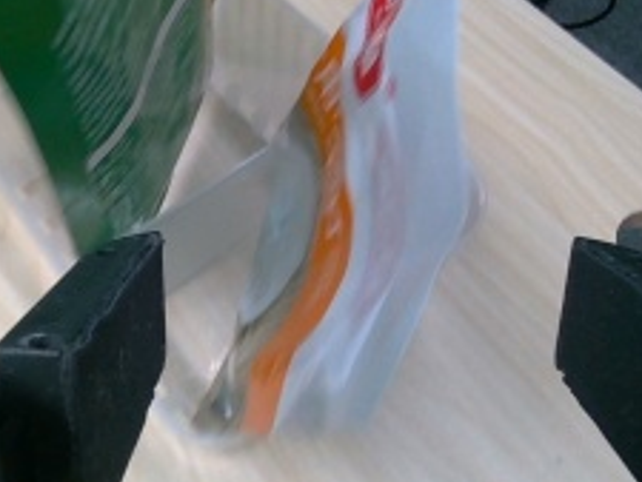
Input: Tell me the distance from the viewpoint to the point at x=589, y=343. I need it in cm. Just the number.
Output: 9.4
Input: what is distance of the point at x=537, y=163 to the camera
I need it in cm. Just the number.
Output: 35.9
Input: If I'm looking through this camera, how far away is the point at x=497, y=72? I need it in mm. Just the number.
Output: 392
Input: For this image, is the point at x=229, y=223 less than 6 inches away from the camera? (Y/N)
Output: N
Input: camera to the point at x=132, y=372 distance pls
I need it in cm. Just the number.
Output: 8.5
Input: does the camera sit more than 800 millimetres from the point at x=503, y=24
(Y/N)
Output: N
